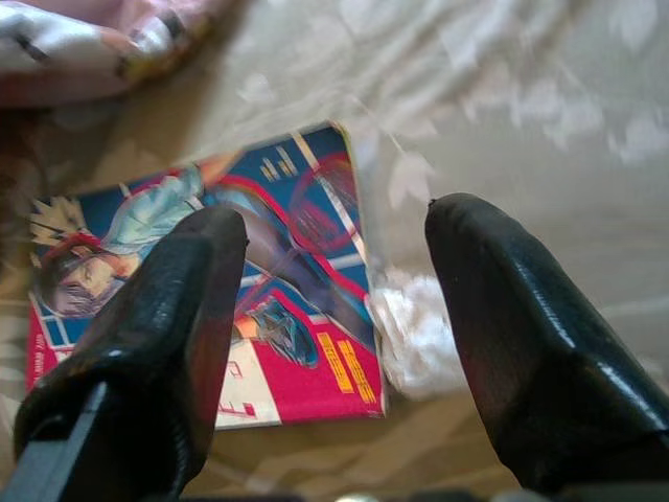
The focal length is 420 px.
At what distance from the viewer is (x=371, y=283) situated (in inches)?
8.16

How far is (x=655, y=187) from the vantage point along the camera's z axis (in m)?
0.198

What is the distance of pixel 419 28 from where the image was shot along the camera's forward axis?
25.5cm

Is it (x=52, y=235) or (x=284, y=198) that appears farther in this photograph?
(x=52, y=235)

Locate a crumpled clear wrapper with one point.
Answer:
(412, 331)

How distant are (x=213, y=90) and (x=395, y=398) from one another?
0.227 metres

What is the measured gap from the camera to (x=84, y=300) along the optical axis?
254 mm

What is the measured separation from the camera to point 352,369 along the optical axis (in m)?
0.201

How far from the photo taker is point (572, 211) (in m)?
0.205

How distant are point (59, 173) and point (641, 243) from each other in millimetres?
355

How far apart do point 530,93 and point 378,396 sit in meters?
0.178

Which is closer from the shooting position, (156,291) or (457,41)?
(156,291)

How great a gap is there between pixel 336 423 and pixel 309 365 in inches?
1.34

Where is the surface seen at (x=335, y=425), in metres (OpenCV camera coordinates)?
(0.001, 0.089, 0.214)

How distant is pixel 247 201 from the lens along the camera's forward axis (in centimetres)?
23.8

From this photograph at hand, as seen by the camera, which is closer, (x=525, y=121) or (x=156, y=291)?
(x=156, y=291)

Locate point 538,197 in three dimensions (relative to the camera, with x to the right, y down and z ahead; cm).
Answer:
(10.3, -2.6, 21.1)

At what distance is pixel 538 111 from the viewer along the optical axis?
0.223 meters
